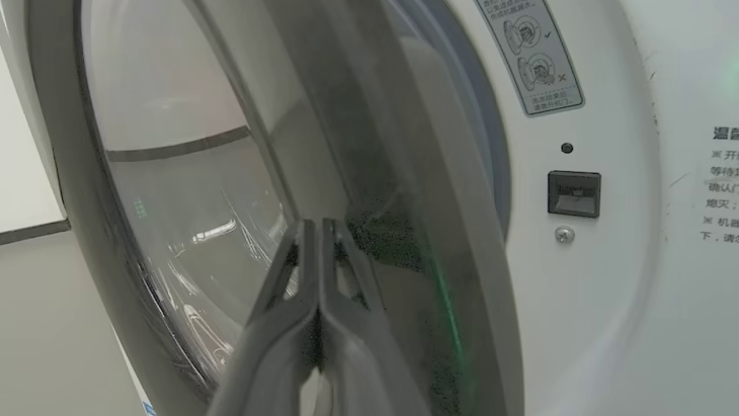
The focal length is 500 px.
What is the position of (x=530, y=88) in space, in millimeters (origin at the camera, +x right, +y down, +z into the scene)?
(84, -63, 272)

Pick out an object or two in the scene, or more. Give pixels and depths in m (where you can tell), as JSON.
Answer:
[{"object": "grey gasket", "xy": [478, 103]}, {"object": "warning sticker", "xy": [517, 24], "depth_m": 0.262}]

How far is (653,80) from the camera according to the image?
0.779ft

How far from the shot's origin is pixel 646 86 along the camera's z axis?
243 millimetres

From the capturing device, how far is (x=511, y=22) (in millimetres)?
263

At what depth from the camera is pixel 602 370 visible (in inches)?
12.15

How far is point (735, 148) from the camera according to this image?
220mm

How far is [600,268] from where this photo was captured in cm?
29.2

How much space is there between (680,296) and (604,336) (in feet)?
0.175

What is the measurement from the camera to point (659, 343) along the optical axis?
11.01 inches

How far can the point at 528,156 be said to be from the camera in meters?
0.288

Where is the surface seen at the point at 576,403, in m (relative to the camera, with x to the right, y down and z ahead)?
(0.125, 0.119, 0.323)
